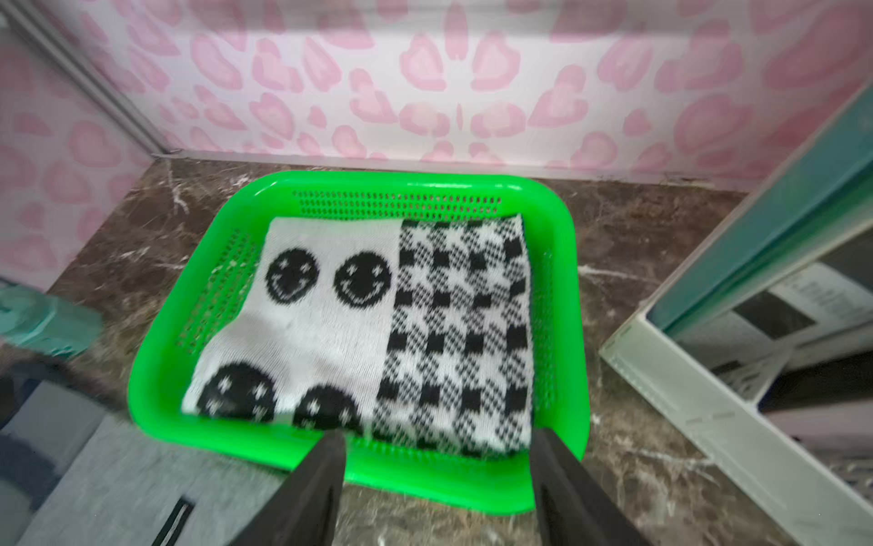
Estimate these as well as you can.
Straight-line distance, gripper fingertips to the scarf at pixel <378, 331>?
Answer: roughly 212 mm
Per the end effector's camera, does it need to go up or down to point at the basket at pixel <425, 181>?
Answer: up
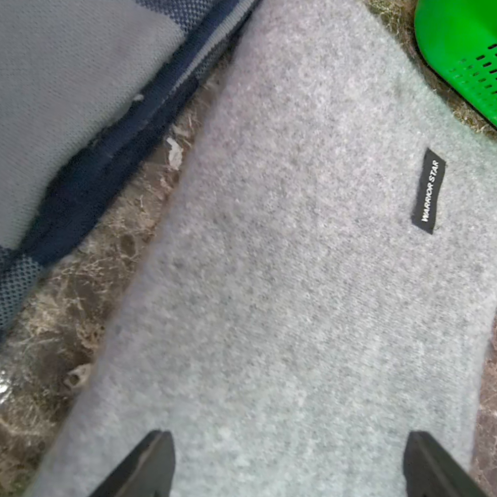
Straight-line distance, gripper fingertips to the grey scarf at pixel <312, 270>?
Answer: roughly 95 mm
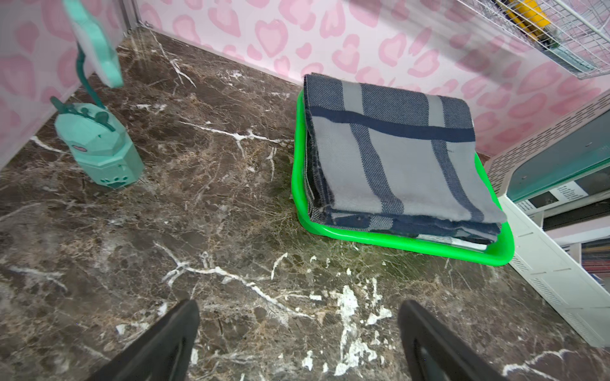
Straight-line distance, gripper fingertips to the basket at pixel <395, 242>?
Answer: roughly 220 mm
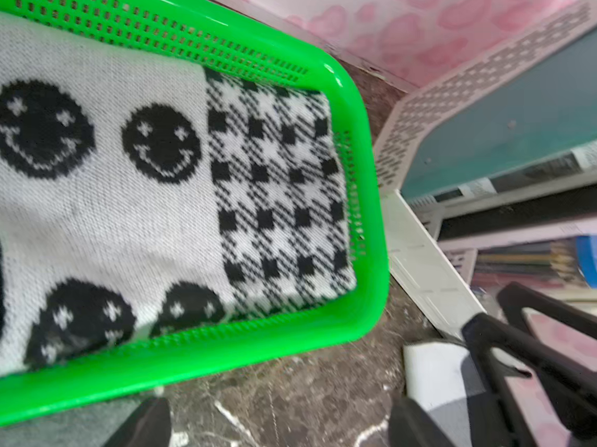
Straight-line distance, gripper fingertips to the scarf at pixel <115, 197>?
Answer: roughly 212 mm
